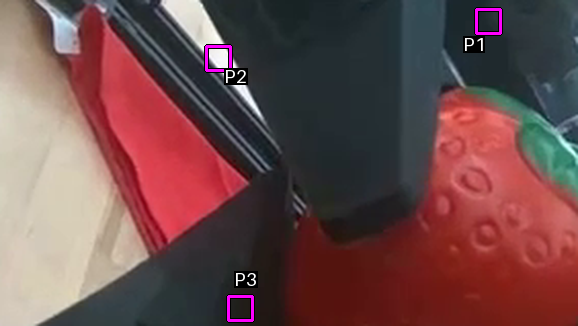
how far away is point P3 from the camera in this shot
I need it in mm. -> 73 mm
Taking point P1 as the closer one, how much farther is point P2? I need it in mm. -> 464 mm
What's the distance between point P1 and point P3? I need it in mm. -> 117 mm
